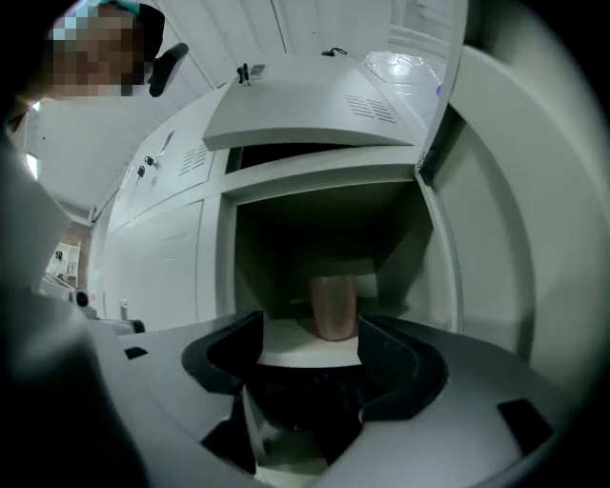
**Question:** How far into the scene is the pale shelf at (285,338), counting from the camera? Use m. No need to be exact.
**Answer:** Approximately 0.21 meters.

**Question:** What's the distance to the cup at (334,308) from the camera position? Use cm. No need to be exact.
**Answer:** The cup at (334,308) sits about 19 centimeters away.

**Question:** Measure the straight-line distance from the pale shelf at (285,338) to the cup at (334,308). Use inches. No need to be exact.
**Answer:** Around 4 inches, point to point.

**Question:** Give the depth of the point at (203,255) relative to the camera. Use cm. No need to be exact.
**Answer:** About 15 centimeters from the camera.

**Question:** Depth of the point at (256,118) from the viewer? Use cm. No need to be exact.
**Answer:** I'd say 12 centimeters.

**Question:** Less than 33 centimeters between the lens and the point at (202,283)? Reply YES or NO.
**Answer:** YES.

